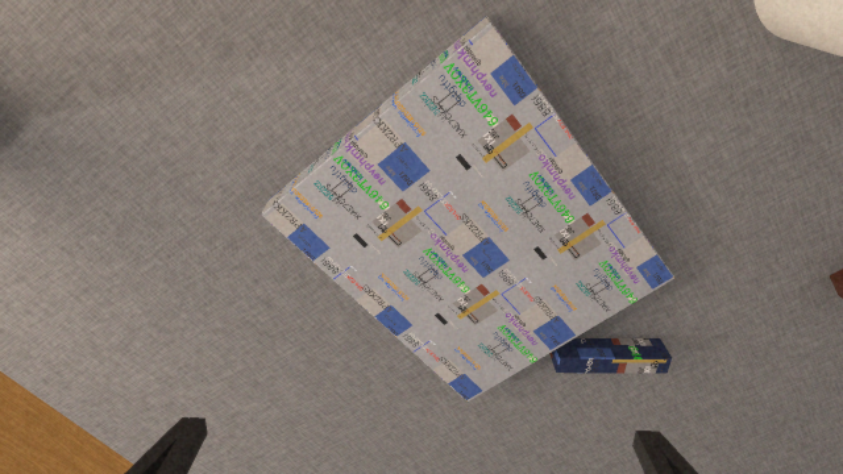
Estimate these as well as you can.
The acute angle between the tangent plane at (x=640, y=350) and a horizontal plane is 89°.
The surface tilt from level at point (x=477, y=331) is 0°.
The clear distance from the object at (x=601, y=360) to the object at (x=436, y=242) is 0.8 cm.
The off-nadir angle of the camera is 29°.
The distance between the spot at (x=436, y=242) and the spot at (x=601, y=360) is 16.4 cm.
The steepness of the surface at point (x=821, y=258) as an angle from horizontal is 0°.
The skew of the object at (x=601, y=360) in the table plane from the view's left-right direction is 2°.
